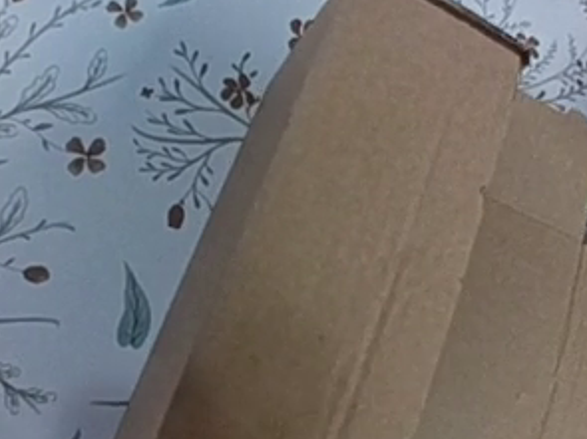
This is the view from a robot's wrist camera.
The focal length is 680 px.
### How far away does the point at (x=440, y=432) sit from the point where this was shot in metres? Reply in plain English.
Depth: 0.222 meters.

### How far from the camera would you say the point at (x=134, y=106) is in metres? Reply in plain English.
Estimated at 0.223 meters.

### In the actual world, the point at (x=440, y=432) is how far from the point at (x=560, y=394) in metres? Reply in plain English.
About 0.052 meters, straight-line.

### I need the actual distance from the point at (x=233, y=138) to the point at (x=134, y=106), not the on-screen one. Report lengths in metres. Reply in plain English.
Estimated: 0.036 meters.

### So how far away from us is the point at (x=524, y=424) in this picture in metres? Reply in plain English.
Around 0.230 meters.

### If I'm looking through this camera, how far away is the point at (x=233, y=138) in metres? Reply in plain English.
I'd estimate 0.232 meters.

